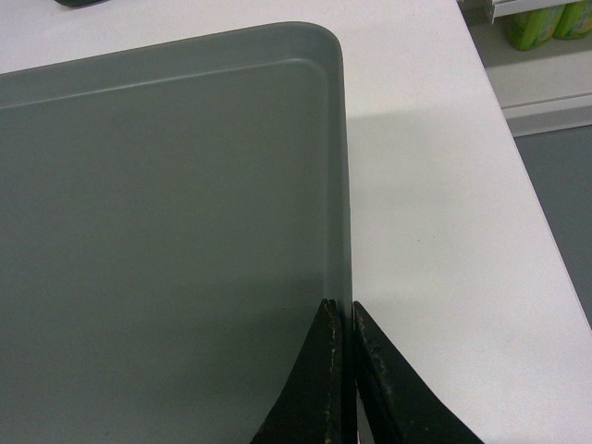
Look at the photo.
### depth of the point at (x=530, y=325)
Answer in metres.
0.198 metres.

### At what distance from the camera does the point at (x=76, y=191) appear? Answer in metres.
0.156 metres.

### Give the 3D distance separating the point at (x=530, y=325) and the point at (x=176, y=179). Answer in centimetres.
19.5 centimetres.

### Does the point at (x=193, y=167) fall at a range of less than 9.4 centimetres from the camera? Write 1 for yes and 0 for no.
0

